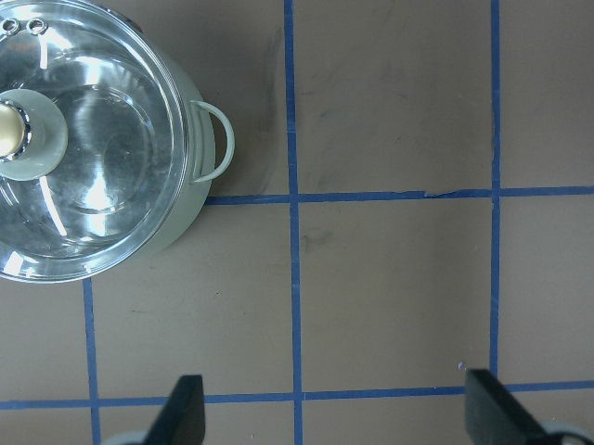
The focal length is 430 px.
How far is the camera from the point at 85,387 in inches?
20.10

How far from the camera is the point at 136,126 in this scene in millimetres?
432

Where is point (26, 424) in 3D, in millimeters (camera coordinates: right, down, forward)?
(-333, 247, 513)

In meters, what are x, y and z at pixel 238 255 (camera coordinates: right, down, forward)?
(-0.074, 0.042, 0.501)

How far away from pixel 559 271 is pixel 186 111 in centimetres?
45.5

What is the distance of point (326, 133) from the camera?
1.612ft

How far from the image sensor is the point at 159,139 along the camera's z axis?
415 millimetres

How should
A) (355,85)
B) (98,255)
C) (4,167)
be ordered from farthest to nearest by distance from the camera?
(355,85)
(98,255)
(4,167)

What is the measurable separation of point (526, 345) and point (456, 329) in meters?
0.089

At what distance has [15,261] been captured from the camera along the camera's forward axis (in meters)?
0.370

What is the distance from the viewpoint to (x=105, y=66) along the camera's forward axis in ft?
1.372

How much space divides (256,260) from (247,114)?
0.169 metres

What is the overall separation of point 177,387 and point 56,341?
1.504 ft

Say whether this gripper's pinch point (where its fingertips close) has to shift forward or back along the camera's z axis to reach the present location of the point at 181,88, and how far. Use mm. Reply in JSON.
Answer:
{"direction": "forward", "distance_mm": 205}

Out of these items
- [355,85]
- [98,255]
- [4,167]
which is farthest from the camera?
[355,85]

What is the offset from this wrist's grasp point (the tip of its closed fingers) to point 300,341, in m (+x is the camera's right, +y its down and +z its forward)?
(-0.014, 0.085, 0.350)

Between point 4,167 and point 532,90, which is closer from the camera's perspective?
point 4,167

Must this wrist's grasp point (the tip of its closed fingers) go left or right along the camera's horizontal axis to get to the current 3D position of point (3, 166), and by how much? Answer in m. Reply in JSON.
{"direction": "left", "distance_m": 0.231}

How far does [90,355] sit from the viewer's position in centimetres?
50.8

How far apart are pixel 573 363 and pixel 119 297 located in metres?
0.550

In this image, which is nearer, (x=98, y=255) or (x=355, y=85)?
(x=98, y=255)

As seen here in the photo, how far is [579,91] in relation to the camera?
49.1cm

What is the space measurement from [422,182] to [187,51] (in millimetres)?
306

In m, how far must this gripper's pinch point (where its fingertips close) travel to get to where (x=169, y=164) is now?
0.293

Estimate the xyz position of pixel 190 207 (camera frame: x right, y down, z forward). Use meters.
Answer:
(-0.107, -0.012, 0.409)

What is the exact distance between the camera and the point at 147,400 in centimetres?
51.4

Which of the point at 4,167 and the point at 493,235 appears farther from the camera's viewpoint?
the point at 493,235
